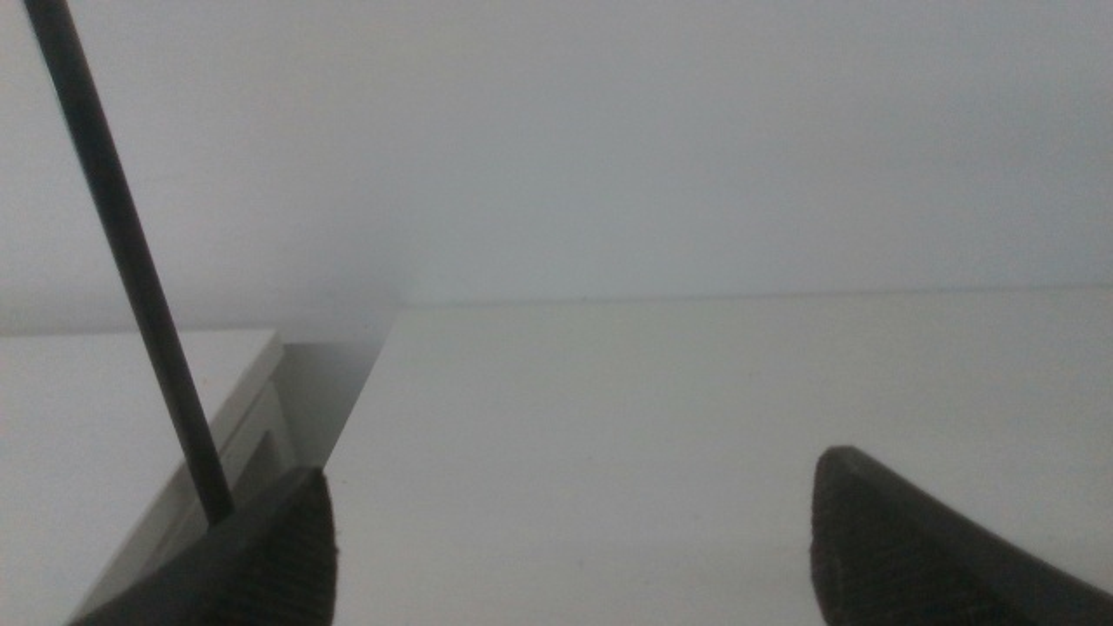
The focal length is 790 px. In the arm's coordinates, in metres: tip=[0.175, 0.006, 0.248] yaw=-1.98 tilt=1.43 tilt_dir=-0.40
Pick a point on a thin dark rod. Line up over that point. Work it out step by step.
Thin dark rod: at (133, 261)
Spot straight below the gripper: below the picture
Error right in the picture ≈ -0.232 m
Error up in the picture ≈ 0.292 m
Picture right, in the arm's axes = (cos(yaw), sin(yaw)) = (cos(-1.98), sin(-1.98)) = (-0.398, -0.917)
Picture up, in the arm's axes = (-sin(yaw), cos(yaw)) = (0.917, -0.398)
Move = error right × picture right + error up × picture up = -0.232 × (-0.398, -0.917) + 0.292 × (0.917, -0.398) = (0.360, 0.097) m
Target = tip + move = (0.175, 0.006) + (0.360, 0.097) = (0.535, 0.103) m
Distance to move = √(0.360² + 0.097²) = 0.373 m
Already lined up (within 0.02 m)? 0.373 ≥ 0.02, so no
